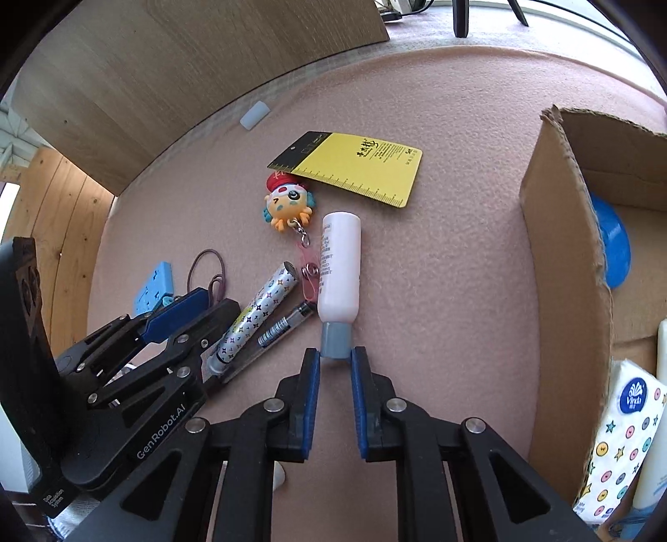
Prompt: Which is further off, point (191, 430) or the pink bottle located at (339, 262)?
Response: The pink bottle located at (339, 262)

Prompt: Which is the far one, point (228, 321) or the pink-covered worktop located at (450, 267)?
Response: Point (228, 321)

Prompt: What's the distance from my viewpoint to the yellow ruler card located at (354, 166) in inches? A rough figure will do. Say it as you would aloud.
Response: Five inches

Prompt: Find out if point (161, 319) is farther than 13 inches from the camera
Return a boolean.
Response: False

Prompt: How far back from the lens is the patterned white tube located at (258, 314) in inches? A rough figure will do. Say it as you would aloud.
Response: Five inches

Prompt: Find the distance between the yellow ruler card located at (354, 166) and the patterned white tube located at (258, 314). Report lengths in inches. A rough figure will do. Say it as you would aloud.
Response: Four inches

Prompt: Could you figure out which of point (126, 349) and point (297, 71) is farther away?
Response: Point (297, 71)

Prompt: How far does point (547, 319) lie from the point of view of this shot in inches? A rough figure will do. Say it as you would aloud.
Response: Three inches

